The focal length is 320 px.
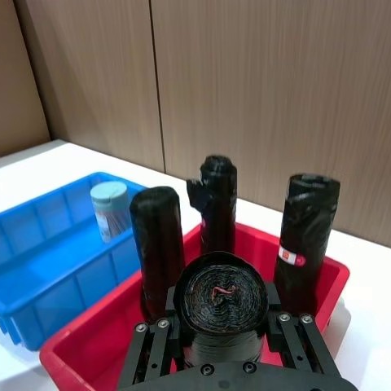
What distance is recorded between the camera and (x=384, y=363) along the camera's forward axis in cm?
30.1

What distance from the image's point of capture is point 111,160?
750 millimetres

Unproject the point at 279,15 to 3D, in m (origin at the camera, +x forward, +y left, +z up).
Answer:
(0.411, -0.109, 0.236)

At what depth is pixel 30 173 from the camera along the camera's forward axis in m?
0.703

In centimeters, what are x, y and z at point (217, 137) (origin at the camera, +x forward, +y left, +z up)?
(55.6, -3.9, 10.1)

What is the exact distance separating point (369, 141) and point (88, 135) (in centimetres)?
62.0

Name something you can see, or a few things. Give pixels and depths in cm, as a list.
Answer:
- black cylinder (220, 303): 14.0 cm

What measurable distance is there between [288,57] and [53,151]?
0.610m

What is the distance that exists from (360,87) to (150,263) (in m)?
0.331

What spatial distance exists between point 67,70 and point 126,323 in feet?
2.017

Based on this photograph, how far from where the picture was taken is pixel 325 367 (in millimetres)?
114

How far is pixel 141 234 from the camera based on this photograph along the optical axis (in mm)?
265

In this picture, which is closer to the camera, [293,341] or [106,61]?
[293,341]

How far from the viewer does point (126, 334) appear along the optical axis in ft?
1.047

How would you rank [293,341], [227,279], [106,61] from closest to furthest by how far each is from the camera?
[293,341] < [227,279] < [106,61]

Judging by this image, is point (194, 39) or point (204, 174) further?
point (194, 39)

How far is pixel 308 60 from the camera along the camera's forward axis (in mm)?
412

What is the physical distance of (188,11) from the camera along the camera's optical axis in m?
0.491
